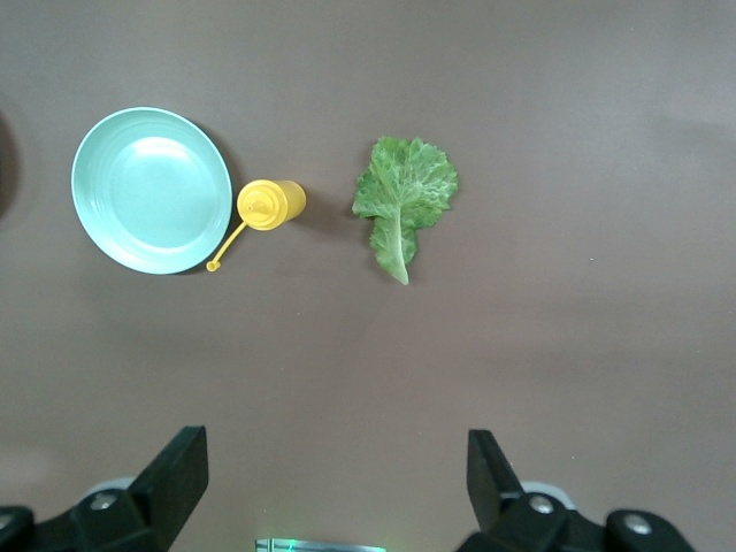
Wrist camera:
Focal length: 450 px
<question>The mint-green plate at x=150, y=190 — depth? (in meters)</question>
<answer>0.557 meters</answer>
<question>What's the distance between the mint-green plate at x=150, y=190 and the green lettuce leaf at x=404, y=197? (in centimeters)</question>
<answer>31.9 centimeters</answer>
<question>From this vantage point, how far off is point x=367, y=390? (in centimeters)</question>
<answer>61.0 centimeters</answer>
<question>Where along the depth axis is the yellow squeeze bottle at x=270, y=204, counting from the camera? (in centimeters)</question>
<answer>41.0 centimeters</answer>
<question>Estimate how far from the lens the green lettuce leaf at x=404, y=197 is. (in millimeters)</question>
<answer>530 millimeters</answer>
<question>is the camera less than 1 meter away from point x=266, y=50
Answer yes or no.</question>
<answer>yes</answer>
